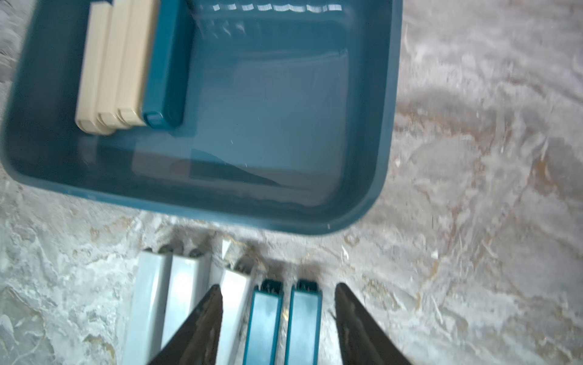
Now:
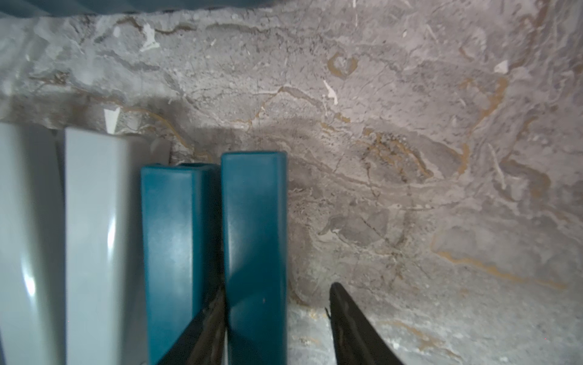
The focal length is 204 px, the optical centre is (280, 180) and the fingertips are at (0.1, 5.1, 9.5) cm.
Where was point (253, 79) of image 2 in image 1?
[304, 239]
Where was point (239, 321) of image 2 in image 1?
out of view
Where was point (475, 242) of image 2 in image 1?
[427, 354]
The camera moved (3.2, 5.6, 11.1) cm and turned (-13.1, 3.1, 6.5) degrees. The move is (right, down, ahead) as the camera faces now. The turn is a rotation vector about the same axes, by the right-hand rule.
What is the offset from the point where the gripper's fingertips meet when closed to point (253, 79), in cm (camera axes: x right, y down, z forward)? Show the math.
Match in image 1: (304, 239)
Lens distortion: small, but non-square pixels can throw off triangulation
Depth by eye ≈ 11.0 cm
Right of the camera ≈ -1.4 cm
Down from the camera ≈ -5.1 cm
Offset = (right, down, depth) − fingertips = (-1.4, -5.1, 11.0) − (0.1, 5.1, 9.5) = (-1.5, -10.2, 1.5) cm
Is that point where the fingertips would close? no
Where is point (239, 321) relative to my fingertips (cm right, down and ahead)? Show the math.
Match in image 1: out of view, so can't triangulate
Depth by eye ≈ 8.8 cm
Right of the camera ≈ -1.8 cm
Down from the camera ≈ 5.7 cm
Offset = (right, down, depth) − fingertips = (-1.8, 5.7, 8.8) − (0.1, 5.1, 9.5) = (-1.9, 0.6, -0.7) cm
Is that point where the fingertips would close? yes
